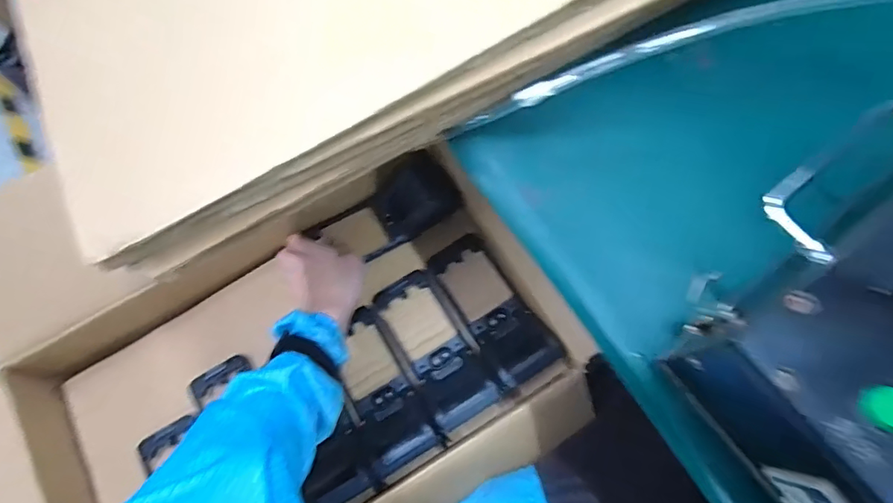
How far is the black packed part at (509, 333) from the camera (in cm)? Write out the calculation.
Opposite edges: (445, 247), (539, 373)
Physical size: about 17.6 cm
Size in the image = sqrt((539 - 445)^2 + (373 - 247)^2) = 157 px
Focal length: about 510 px
Depth = focal length * physical size / size in the image = 510 * 17.6 / 157 = 57.2 cm
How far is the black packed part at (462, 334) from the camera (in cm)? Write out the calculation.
Opposite edges: (419, 269), (502, 396)
Physical size: about 16.5 cm
Size in the image = sqrt((502 - 419)^2 + (396 - 269)^2) = 152 px
Depth = focal length * physical size / size in the image = 510 * 16.5 / 152 = 55.4 cm
